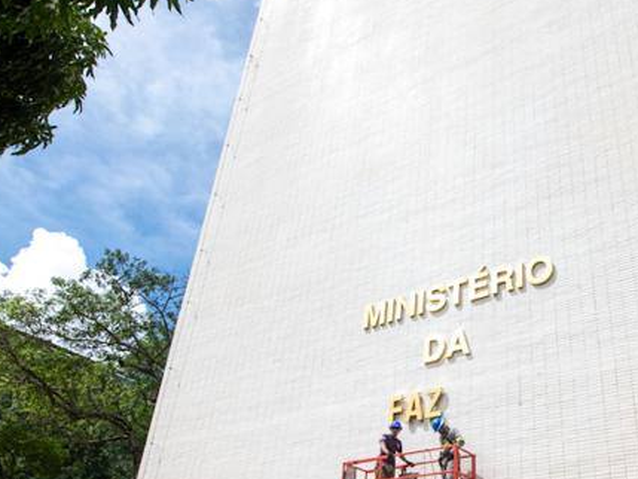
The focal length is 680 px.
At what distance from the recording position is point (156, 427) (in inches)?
500

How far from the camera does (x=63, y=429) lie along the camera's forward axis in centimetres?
2011

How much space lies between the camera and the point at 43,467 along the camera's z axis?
805 inches

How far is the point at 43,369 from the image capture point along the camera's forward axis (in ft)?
64.7

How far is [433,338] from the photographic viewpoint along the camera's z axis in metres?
9.45

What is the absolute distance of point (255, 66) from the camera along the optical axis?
53.4 ft

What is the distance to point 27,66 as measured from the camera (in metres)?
5.97

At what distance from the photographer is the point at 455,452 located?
7.91m
